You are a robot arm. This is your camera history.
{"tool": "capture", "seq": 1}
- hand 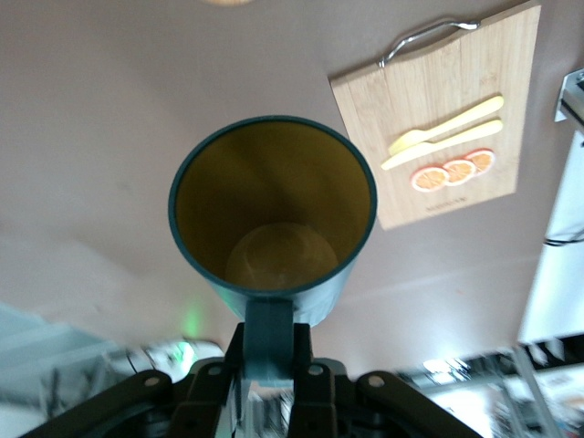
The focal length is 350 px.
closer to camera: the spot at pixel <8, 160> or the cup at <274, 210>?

cup at <274, 210>

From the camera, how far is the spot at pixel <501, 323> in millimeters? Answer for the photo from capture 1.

1170

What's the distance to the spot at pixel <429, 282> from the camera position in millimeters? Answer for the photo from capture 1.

898

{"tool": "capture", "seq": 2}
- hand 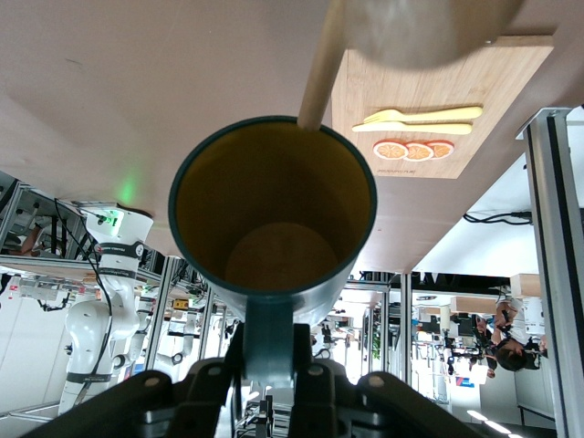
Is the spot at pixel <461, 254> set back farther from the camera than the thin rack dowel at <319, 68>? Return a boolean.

true

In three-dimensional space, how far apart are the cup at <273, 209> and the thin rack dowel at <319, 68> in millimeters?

99

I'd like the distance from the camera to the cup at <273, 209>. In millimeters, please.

207

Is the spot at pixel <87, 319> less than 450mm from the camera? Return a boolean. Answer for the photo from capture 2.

false

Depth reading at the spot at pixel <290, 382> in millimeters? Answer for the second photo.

129

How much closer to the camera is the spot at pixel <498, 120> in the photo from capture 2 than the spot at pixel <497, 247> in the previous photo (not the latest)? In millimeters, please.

286

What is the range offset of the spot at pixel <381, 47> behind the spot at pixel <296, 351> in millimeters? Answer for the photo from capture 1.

285

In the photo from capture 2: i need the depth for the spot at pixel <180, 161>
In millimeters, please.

756

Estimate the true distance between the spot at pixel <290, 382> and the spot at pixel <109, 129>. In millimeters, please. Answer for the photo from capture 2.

662

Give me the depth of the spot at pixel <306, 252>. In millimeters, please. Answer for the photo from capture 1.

217

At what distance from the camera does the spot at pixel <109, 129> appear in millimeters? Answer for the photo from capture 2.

648

